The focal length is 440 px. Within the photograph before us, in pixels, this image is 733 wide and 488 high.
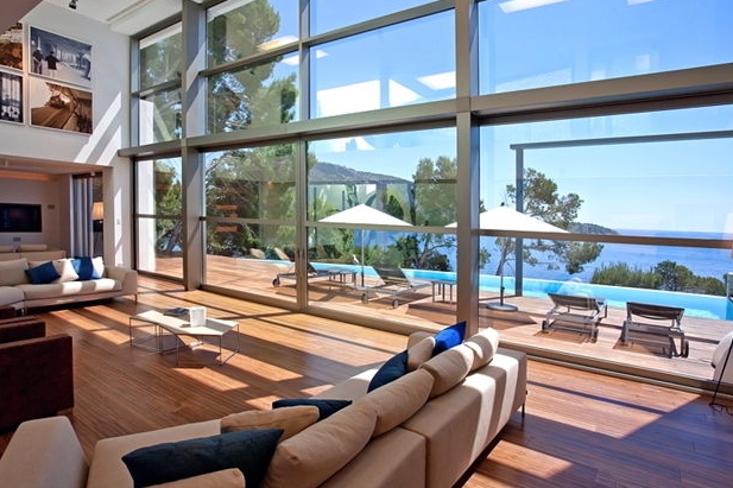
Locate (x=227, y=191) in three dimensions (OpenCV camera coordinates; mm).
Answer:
(-2618, -985, 8002)

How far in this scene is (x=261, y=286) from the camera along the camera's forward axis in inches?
297

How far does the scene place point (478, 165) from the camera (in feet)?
16.9

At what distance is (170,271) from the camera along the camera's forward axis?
9.13m

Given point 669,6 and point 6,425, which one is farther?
point 669,6

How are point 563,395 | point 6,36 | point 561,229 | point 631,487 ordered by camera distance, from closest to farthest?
point 631,487, point 563,395, point 561,229, point 6,36

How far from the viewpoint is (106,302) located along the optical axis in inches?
285

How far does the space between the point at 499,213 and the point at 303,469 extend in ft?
13.6

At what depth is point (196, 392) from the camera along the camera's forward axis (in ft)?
12.5

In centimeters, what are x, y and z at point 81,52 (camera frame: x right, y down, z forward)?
(-575, -386, 831)

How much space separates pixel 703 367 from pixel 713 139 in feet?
6.77

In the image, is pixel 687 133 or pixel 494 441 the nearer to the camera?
pixel 494 441

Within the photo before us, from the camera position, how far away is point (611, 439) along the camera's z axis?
326 cm

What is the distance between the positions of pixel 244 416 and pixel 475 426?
4.50 ft

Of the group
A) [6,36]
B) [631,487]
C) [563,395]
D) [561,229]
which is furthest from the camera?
[6,36]

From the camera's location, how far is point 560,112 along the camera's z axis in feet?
15.2

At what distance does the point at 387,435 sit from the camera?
6.65 feet

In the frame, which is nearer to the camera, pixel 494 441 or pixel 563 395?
pixel 494 441

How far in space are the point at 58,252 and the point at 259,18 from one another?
6407 mm

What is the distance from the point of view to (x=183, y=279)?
8465 millimetres

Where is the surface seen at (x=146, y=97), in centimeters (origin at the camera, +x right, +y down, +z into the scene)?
(-483, -321, 918)

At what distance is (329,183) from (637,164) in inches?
152

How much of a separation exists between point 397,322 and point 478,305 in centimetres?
116
